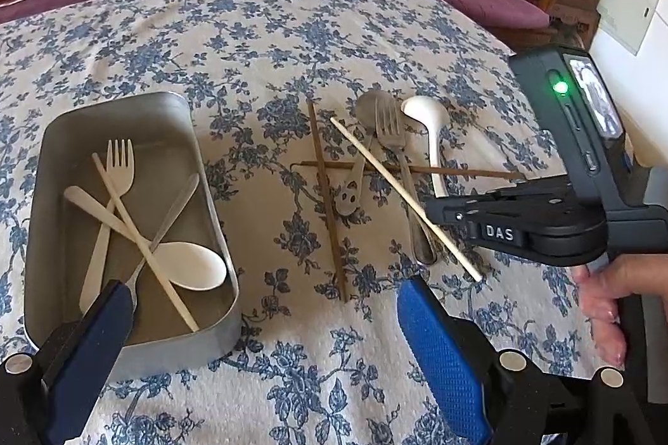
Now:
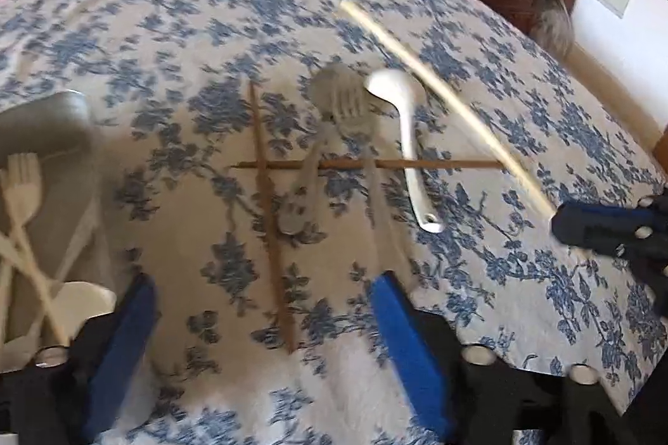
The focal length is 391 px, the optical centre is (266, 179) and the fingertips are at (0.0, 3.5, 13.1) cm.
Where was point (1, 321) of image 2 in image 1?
[101, 270]
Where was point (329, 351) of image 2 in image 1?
[374, 302]
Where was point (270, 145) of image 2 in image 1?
[326, 150]
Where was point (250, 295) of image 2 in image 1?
[314, 258]
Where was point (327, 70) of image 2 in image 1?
[370, 94]
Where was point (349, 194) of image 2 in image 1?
[388, 190]
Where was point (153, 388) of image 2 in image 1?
[236, 327]
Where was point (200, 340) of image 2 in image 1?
[275, 290]
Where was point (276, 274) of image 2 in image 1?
[334, 245]
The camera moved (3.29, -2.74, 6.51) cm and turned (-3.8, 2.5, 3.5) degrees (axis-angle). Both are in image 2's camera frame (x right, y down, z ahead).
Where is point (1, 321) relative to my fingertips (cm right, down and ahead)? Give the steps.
Same point in image 1: (101, 270)
Lens distortion: too large to triangulate
Estimated depth ~ 17.8 cm
Right of the camera ~ -15.4 cm
Down from the camera ~ 8.3 cm
From the fingertips = (right, down, depth) - fingertips = (-15.4, 8.3, 17.8) - (0.0, 3.5, 13.1) = (-15.4, 4.8, 4.7) cm
Would closing now pinch that exact spot? no
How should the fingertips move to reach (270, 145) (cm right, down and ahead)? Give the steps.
Same point in image 1: (326, 150)
Lens distortion: small
Corrected for the turn = (326, 150) rotated by (3.8, -2.5, -3.5) degrees = (306, 121)
Shift in x = 306 - 270 = 36 px
Pixels from centre = 306 - 266 = 40 px
Depth = (focal length * move right - pixels from centre * move ahead) / shift = (391 * 3.29 - 40 * 6.51) / 36 = (1286.39 - 260.4) / 36 = 1025.99 / 36 = 28.5 cm
Right of the camera = (x - centre x) * depth / focal length = (270 - 266) * 28.5 / 391 = 0.3 cm
Down from the camera = (y - centre y) * depth / focal length = (145 - 179) * 28.5 / 391 = -2.5 cm
From the fingertips = (right, down, depth) - fingertips = (0.3, -2.5, 28.5) - (0.0, 3.5, 13.1) = (0.3, -6.0, 15.4) cm
Would closing now pinch that exact spot? no
